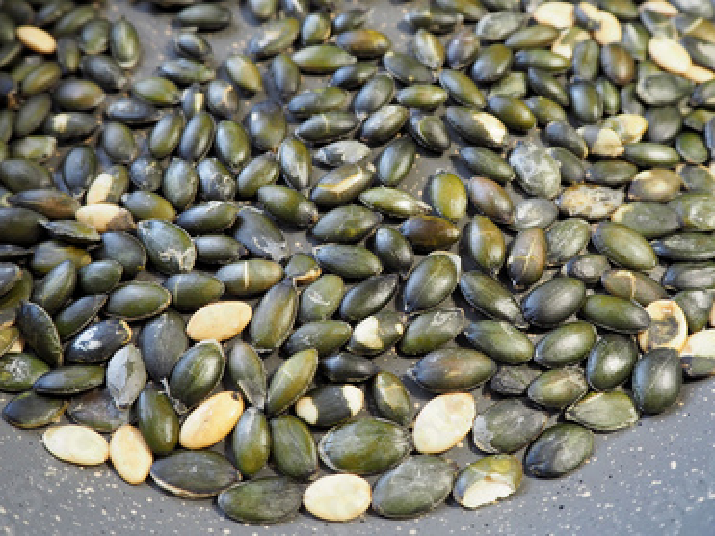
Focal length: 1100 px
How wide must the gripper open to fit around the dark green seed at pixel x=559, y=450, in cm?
The dark green seed at pixel x=559, y=450: about 0.7 cm.
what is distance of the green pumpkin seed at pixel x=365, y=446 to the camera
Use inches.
6.5 in or so.
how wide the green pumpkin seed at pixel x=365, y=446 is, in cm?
Looks like 0.8 cm.
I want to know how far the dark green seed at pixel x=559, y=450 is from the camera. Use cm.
Maybe 16.6 cm.
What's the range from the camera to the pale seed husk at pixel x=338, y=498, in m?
Approximately 0.163 m.
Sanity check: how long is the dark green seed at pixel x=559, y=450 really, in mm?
Best guess, 11 mm.
